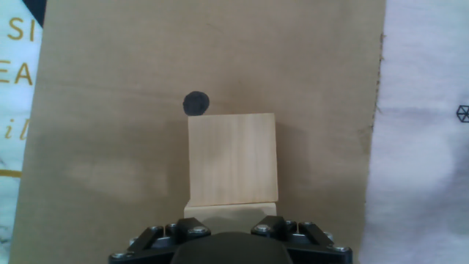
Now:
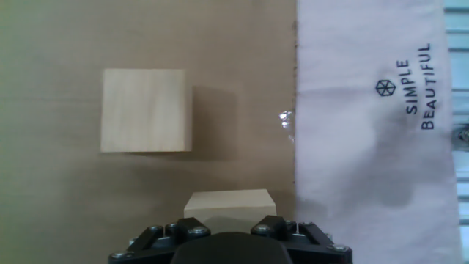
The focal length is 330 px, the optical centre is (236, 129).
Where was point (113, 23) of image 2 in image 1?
[191, 14]
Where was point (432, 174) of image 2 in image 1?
out of view
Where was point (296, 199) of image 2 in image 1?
[365, 221]
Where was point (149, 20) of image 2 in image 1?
[230, 16]
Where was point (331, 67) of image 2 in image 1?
[414, 86]
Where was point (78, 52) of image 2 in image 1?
[152, 41]
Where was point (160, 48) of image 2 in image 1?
[238, 47]
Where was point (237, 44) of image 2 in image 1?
[320, 51]
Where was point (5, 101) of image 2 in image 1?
[68, 85]
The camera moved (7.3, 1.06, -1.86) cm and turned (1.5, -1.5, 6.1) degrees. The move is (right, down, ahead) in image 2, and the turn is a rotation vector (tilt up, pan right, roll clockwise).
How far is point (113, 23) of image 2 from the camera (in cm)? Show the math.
Same point in image 1: (191, 14)
Lens distortion: small
Without the rotation = (191, 14) rotated by (-1.5, 1.5, -6.1) degrees = (189, 29)
Shift in x = 189 - 113 = 76 px
Pixels from centre = 189 - 236 = -47 px
Depth = (focal length * move right - pixels from centre * move ahead) / shift = (330 * 7.3 - (-47) * (-1.86)) / 76 = (2409 - 87.42) / 76 = 2321.58 / 76 = 30.5 cm
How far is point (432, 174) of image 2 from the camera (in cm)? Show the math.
Same point in image 1: out of view, so can't triangulate
Depth ~ 31.2 cm
